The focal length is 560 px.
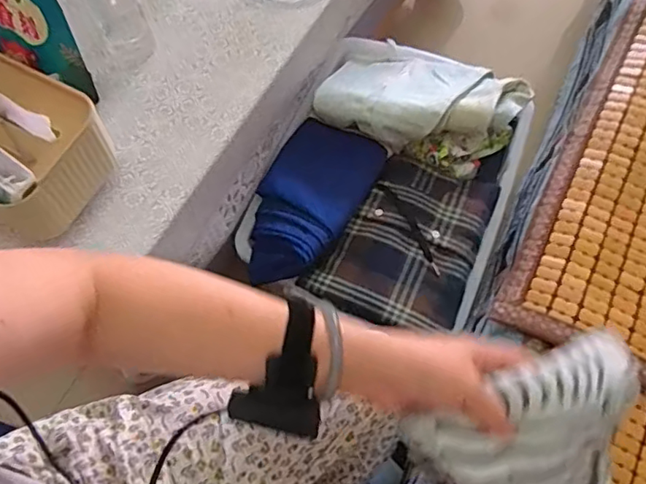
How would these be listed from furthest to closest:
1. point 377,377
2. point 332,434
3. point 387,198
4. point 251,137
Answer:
point 387,198, point 251,137, point 332,434, point 377,377

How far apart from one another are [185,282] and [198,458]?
0.212 meters

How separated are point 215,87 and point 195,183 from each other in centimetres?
13.9

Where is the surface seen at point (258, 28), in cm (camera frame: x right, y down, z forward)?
(-8.7, -28.7, 75.4)

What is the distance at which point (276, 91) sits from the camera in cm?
76.1

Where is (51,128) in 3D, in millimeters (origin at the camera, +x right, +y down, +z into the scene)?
(-279, -117, 561)

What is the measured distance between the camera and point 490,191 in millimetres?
870

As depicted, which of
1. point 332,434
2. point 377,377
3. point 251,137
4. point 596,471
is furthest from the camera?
point 251,137

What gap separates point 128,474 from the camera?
1.566 feet

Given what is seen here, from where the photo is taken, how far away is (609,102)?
818 mm

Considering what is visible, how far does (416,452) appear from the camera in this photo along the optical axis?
0.447 m

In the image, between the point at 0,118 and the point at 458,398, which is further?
the point at 0,118

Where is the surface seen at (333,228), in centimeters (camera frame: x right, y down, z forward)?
(1.4, -1.9, 78.7)

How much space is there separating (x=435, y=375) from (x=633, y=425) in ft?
1.217

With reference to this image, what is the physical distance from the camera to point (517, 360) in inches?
17.09

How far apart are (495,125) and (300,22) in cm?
34.0

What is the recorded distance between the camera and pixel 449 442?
0.411 metres

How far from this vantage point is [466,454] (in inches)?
16.09

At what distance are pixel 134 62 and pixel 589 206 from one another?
61.7 cm

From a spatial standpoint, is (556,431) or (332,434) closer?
(556,431)

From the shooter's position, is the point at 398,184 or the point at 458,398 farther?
the point at 398,184

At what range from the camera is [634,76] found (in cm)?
83.5

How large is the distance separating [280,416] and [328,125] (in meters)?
0.567
